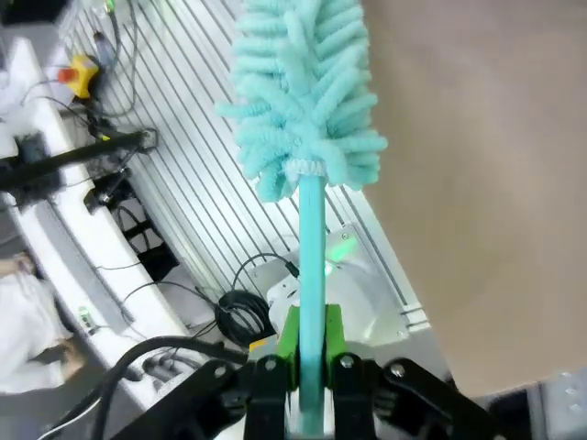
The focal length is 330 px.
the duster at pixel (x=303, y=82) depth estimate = 11.4 cm.
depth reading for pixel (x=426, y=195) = 32.6 cm.
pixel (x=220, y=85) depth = 51.5 cm.
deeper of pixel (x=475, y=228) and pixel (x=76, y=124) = Pixel (x=76, y=124).
